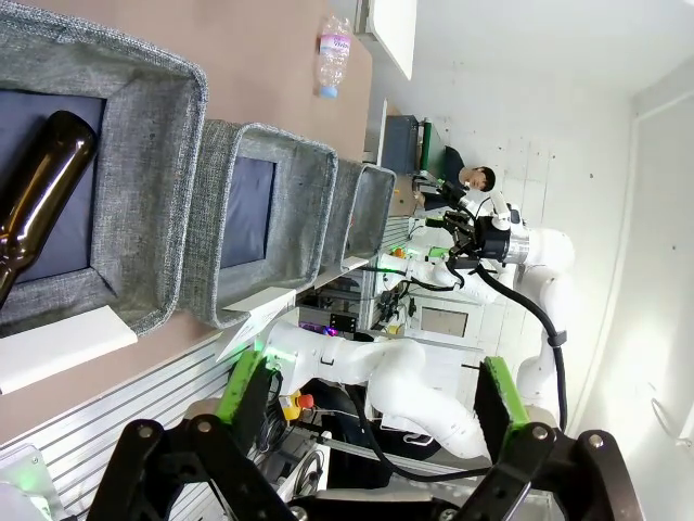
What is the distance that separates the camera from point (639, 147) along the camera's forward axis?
2375 millimetres

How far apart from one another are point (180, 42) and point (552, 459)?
1.577 ft

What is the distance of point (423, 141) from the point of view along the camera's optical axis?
1.879 meters

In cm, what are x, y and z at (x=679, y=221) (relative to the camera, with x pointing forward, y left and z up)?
(190.1, -217.4, 29.0)

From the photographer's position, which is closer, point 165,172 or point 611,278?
point 165,172

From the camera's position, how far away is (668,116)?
1960 mm

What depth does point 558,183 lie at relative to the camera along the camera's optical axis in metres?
2.747

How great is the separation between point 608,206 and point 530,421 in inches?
128.07

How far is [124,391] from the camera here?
547 millimetres

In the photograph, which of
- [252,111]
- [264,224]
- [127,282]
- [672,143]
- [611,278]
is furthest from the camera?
[611,278]

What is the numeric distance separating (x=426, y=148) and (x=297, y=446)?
1.476m

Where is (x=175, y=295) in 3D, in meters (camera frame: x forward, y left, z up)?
(0.327, 0.153, -0.026)

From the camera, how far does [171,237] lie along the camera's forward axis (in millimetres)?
316

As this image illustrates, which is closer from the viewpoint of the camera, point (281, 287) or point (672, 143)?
point (281, 287)

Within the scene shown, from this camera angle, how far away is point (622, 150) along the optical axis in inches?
98.27

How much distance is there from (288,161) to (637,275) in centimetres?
284.3

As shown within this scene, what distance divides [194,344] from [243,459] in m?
0.451

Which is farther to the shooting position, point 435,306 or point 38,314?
point 435,306

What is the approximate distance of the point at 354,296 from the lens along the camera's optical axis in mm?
2054

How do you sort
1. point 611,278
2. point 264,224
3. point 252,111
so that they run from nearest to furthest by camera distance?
point 252,111
point 264,224
point 611,278

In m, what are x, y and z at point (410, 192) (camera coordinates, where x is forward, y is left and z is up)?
(2.527, -0.416, 0.482)

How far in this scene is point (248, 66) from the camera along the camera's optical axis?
1.644ft

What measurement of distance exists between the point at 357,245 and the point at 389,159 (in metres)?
0.929
